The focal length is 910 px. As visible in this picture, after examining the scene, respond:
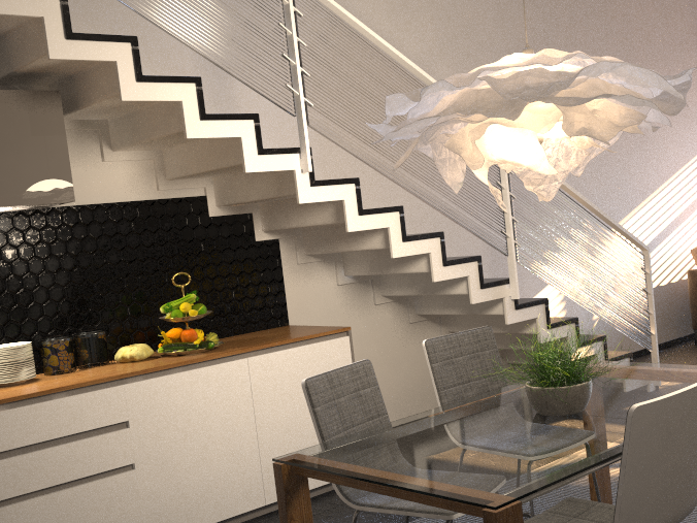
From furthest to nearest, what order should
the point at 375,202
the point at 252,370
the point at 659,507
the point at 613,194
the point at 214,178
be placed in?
the point at 613,194 > the point at 375,202 > the point at 214,178 > the point at 252,370 > the point at 659,507

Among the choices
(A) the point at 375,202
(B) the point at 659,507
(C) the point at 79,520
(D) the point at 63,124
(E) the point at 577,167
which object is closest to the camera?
(B) the point at 659,507

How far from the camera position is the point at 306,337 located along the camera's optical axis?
4.95m

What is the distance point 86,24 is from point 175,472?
2372 mm

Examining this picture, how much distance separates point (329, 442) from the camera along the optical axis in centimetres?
319

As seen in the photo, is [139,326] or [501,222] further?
[501,222]

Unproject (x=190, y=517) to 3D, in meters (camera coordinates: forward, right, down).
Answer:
(4.47, -0.77, 1.25)

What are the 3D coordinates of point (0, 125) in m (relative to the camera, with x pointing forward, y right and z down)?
(4.24, -1.57, -0.61)

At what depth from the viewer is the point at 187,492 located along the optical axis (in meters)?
4.46

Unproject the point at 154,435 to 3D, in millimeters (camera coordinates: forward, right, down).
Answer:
(4365, -925, 831)

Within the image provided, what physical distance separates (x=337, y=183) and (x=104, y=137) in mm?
1262

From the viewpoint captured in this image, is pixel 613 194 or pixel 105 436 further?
pixel 613 194

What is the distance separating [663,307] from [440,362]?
193 inches

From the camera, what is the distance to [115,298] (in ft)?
16.1

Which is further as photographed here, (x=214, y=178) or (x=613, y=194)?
(x=613, y=194)

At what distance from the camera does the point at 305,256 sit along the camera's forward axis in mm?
5705

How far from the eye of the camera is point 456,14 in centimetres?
667

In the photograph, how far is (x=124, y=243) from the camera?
4954 mm

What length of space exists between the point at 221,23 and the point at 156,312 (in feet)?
5.38

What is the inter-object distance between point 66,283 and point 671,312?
5.75 metres

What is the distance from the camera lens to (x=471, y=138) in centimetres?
297

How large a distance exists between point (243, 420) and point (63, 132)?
166 centimetres

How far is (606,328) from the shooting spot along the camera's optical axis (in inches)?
304
